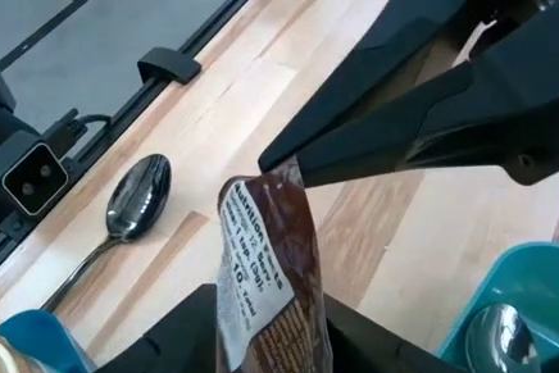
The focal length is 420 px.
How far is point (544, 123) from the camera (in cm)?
10.3
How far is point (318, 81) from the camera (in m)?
0.366
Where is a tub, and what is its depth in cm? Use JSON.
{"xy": [548, 285], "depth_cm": 22.0}
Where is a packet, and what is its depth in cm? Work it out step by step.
Pixel: (275, 289)
Edges: (217, 325), (325, 308)
Size in pixels = sqrt((325 - 217)^2 + (325 - 308)^2) = 109 px
Actual size ≈ 2.1 cm
Distance from the camera = focal length * actual size / size in pixels = 420 * 2.1 / 109 = 8.1 cm
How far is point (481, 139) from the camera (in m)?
0.113
